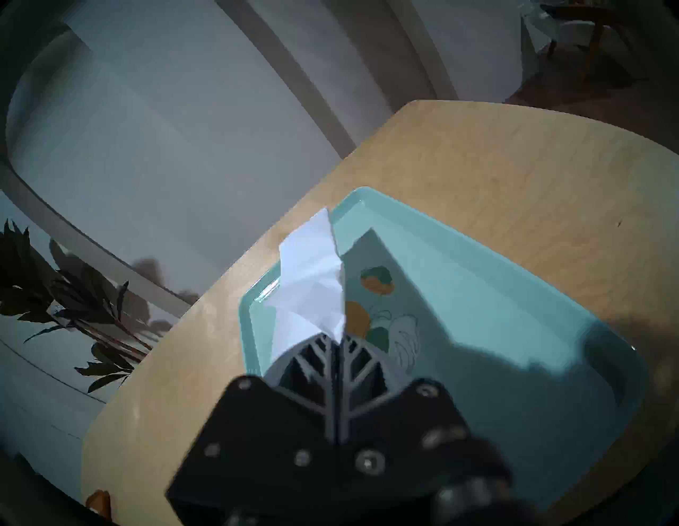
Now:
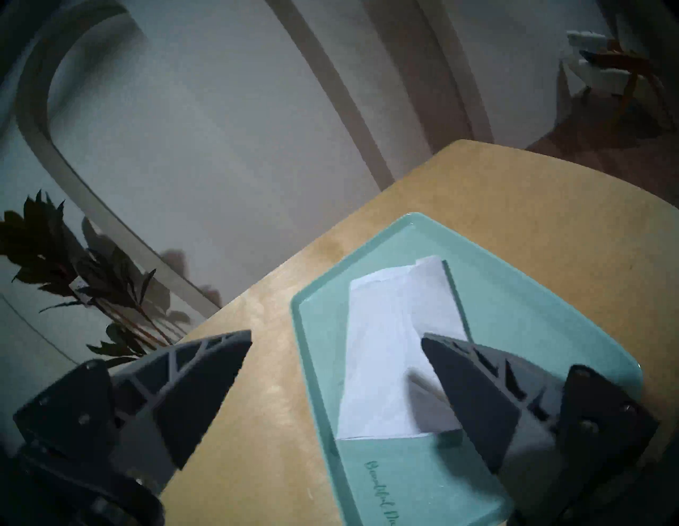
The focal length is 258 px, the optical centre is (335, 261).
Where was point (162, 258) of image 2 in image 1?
[135, 269]
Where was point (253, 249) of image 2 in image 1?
[227, 246]
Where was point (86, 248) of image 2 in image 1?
[58, 271]
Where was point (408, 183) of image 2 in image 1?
[360, 155]
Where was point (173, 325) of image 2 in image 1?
[156, 335]
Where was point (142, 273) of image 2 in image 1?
[116, 287]
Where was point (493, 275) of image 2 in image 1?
[449, 250]
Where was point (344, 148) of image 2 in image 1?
[305, 129]
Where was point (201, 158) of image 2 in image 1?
[158, 159]
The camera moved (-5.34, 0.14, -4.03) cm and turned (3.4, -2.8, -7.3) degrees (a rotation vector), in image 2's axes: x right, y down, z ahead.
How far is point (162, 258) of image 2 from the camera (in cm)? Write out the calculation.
In image 1: (135, 269)
Lens distortion: too large to triangulate
Depth by eye ≈ 147.4 cm
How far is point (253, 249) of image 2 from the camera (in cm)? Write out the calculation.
In image 1: (227, 246)
Lens distortion: small
Corrected for the turn = (227, 246) rotated by (-3.4, 2.8, 7.3) degrees = (244, 249)
Parallax in x = 244 − 253 = -9 px, too small to triangulate
Depth by eye ≈ 161.0 cm
